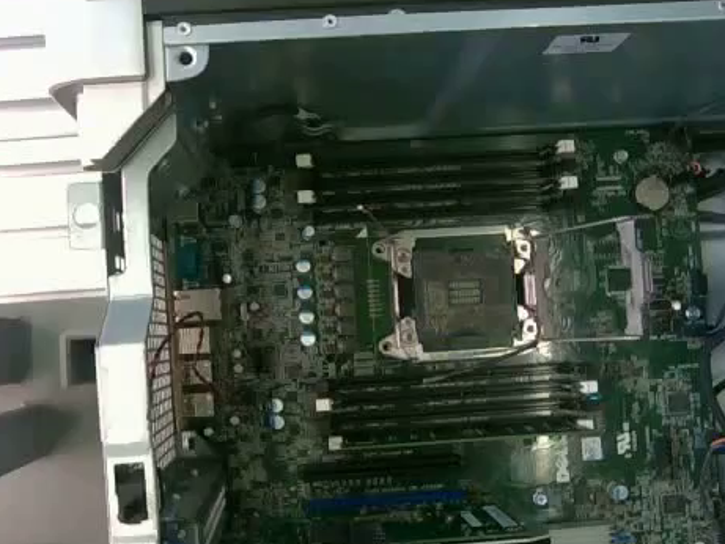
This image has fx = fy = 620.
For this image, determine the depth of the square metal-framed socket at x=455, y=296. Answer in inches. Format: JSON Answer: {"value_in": 14.3}
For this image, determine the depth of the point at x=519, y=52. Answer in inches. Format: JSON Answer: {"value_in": 10.4}
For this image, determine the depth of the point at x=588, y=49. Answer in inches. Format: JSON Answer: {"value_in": 10.8}
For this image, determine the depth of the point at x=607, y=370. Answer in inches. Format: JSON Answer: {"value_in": 14.6}
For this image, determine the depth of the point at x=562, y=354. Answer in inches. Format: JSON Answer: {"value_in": 14.5}
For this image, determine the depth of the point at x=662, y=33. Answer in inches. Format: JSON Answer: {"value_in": 10.3}
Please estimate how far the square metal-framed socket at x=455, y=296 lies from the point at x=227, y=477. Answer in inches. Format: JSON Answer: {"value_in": 6.5}
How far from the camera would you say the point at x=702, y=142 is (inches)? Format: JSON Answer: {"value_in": 16.0}
